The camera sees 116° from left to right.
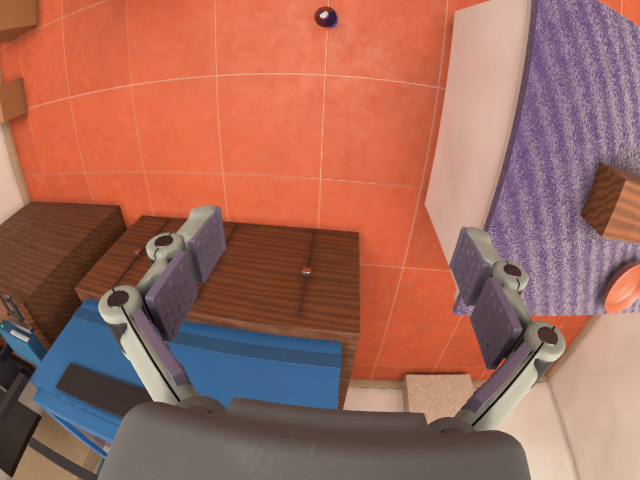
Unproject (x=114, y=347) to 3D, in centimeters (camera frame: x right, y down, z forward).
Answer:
(-64.0, 33.5, 80.6)

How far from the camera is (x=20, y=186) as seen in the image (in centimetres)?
130.8

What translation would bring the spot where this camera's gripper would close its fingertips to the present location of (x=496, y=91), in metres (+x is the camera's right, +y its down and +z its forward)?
(0.377, -0.323, 0.428)

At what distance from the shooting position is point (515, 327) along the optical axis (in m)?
0.082

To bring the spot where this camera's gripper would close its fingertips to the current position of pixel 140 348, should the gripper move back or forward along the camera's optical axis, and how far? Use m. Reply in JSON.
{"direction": "back", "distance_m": 0.065}

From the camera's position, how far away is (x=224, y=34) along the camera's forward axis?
928 mm

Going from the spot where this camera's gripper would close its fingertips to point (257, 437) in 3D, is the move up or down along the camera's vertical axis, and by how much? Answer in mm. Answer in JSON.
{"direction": "down", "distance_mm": 34}

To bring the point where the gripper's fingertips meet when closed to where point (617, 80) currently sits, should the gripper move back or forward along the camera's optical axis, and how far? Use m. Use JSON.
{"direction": "forward", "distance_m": 0.224}

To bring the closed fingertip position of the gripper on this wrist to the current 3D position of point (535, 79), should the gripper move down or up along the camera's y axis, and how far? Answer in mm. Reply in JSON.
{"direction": "up", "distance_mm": 274}

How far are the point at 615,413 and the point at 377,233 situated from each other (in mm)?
1850

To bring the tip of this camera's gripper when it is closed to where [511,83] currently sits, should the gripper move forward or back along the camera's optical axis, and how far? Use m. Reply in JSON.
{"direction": "forward", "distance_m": 0.359}

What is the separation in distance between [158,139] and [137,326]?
4.390 feet

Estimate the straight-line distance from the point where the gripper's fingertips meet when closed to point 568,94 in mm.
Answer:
579

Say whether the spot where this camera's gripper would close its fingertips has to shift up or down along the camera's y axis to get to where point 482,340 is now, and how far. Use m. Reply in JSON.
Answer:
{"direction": "down", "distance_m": 0.038}

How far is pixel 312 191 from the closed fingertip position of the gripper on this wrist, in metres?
1.131

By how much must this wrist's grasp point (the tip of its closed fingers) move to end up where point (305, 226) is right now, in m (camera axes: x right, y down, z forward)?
(-0.071, -0.056, 1.209)

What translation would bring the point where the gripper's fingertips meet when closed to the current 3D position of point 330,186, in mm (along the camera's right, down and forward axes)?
(32, -208, 1095)

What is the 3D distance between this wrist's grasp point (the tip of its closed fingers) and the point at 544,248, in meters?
0.672

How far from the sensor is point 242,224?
1352 mm

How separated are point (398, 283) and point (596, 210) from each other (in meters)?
1.055
